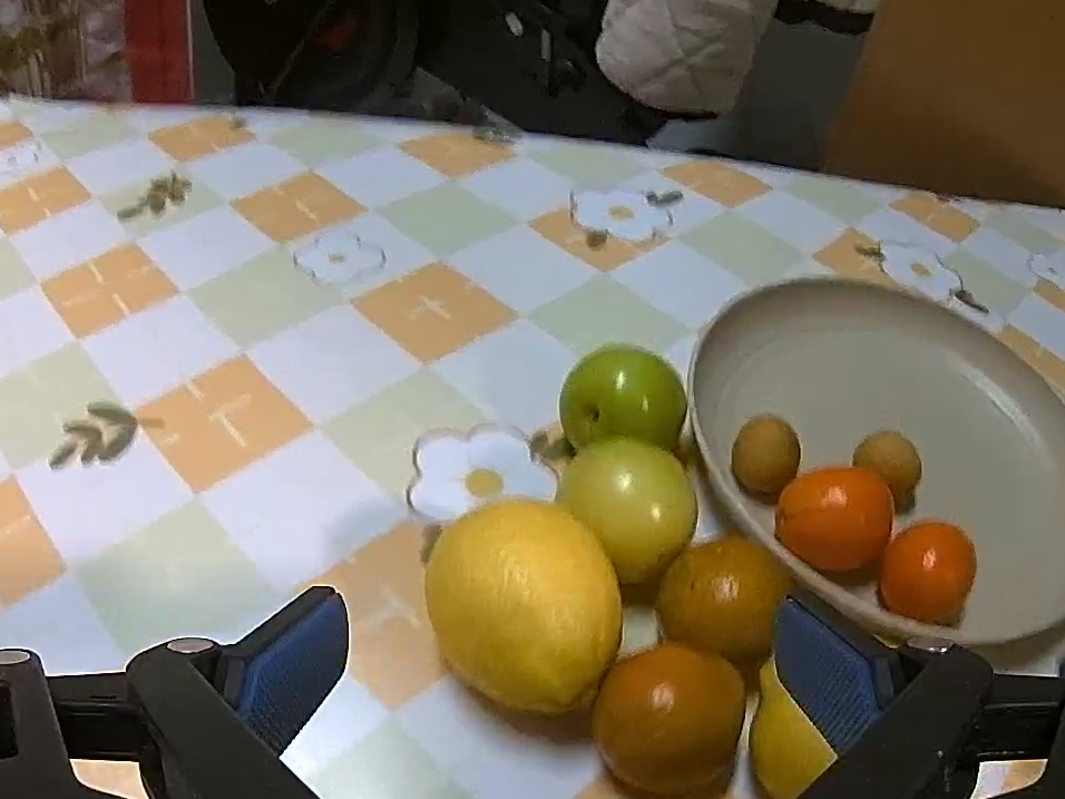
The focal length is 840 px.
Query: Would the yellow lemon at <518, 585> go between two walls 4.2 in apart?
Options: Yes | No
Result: Yes
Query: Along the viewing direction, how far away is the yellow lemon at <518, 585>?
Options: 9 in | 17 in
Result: 9 in
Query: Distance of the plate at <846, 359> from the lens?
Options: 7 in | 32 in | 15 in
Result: 15 in
